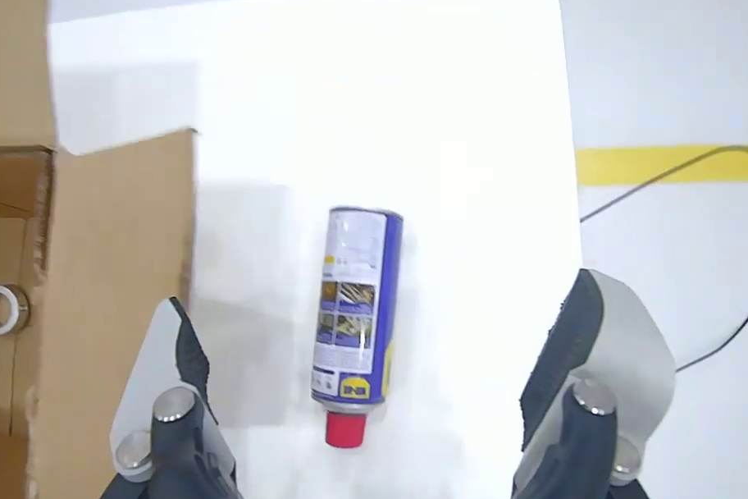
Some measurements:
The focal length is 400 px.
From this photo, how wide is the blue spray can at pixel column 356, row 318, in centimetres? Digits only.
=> 6.0
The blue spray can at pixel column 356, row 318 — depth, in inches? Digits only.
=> 12.3
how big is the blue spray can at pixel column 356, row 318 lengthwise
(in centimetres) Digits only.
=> 19.1
